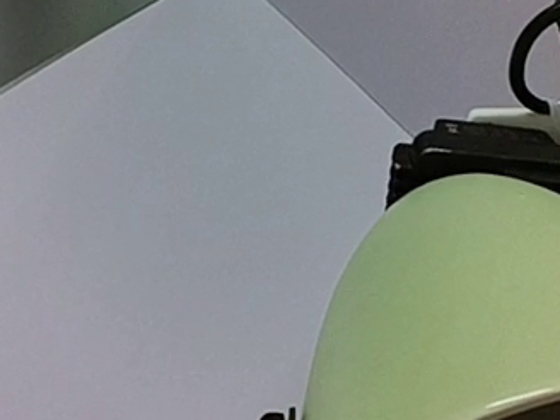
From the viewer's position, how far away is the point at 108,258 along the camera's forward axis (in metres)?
0.661

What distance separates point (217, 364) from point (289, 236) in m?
0.201

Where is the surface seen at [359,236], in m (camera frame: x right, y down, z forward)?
(0.111, 0.038, 0.812)

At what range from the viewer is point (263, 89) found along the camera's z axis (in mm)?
851

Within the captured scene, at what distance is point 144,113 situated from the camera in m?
0.757

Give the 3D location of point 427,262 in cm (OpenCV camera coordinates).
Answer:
(2.4, 0.9, 9.4)

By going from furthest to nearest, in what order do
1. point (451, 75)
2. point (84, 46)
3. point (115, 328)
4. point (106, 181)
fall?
point (451, 75) → point (84, 46) → point (106, 181) → point (115, 328)

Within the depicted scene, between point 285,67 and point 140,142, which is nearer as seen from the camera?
point 140,142

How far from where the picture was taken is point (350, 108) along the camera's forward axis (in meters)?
0.908

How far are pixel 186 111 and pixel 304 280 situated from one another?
0.278 m

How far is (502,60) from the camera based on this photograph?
761 millimetres

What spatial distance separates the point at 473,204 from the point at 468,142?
5.7cm

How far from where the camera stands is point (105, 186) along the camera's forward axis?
69.4 cm

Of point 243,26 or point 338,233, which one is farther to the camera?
point 243,26

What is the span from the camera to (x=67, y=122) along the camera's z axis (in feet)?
2.318

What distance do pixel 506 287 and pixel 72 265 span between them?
2.055 feet

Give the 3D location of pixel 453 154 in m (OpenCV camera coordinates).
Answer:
(0.049, -0.015, 0.158)

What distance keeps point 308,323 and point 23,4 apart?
0.602 metres

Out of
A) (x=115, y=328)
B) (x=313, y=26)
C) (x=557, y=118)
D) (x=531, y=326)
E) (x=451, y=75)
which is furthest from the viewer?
(x=313, y=26)

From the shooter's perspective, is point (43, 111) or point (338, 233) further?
point (338, 233)

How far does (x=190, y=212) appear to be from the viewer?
2.388 ft

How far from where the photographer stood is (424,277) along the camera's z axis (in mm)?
90

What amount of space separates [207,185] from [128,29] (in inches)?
10.39
